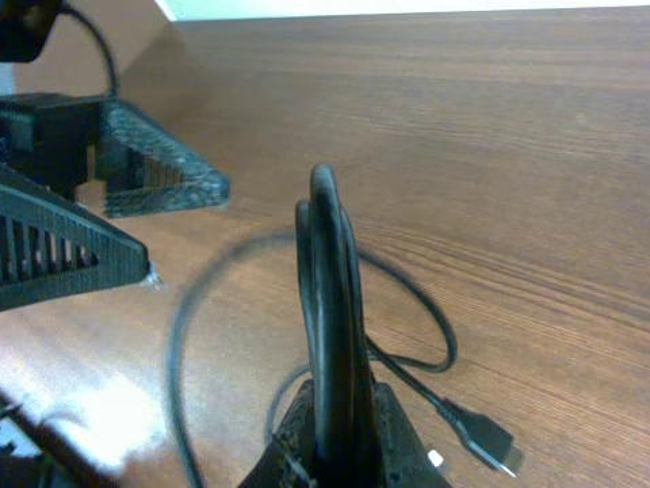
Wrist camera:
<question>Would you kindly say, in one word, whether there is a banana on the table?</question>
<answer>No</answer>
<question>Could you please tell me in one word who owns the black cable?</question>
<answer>Unknown</answer>
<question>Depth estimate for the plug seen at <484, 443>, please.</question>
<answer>Its depth is about 326 mm.</answer>
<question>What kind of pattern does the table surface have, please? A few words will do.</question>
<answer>Brown wood grain</answer>
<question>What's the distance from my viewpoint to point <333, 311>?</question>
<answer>Maybe 76 mm.</answer>
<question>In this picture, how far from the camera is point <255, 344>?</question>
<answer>458 mm, roughly.</answer>
